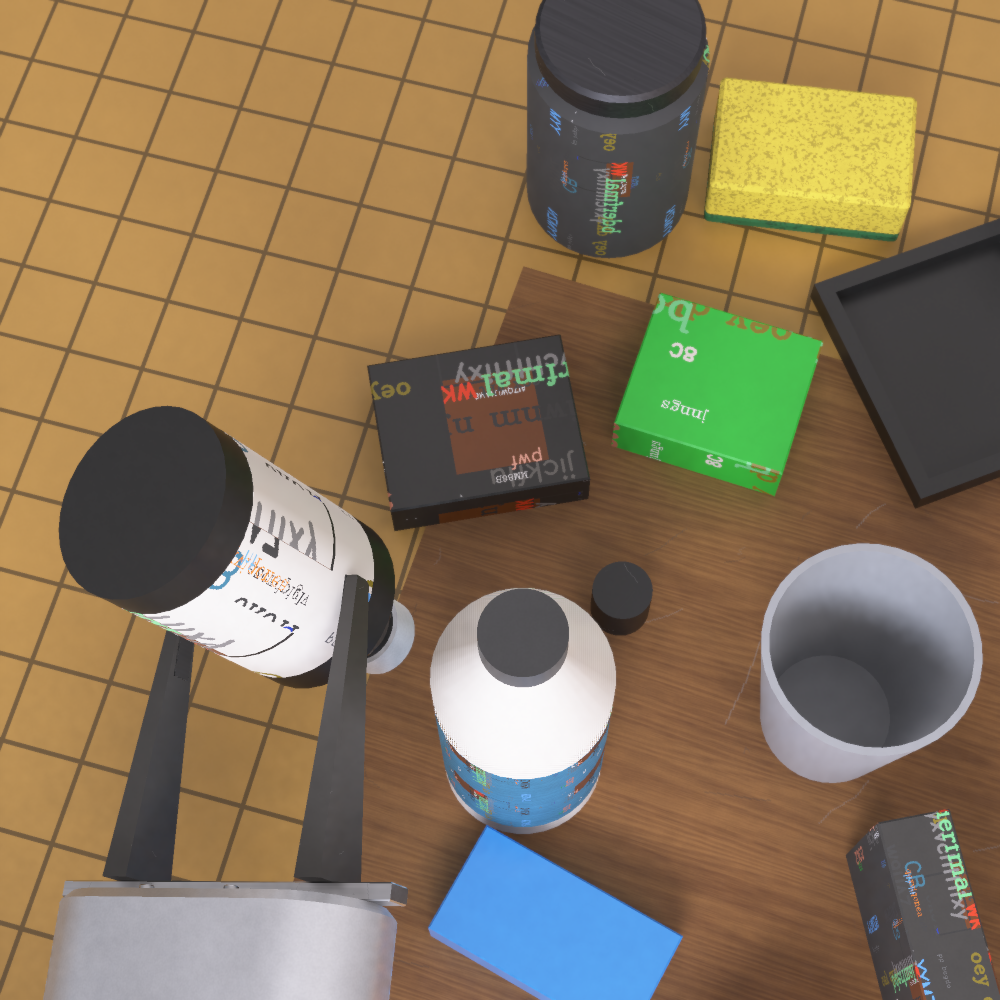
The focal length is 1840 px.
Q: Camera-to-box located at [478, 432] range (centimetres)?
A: 78.5
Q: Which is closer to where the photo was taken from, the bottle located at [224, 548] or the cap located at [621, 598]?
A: bottle
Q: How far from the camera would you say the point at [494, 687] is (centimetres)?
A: 61.2
